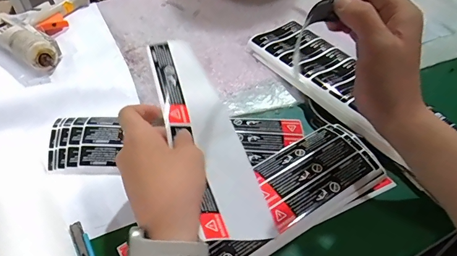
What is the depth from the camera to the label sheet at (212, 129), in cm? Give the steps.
Edges: (172, 41), (242, 241)
Actual size across the view ≈ 21.3 cm
Apparent size = √((242 - 172)² + (241 - 41)²) = 212 px
Focal length ≈ 350 px
Depth = focal length · actual size / apparent size = 350 · 21.3 / 212 = 35.2 cm
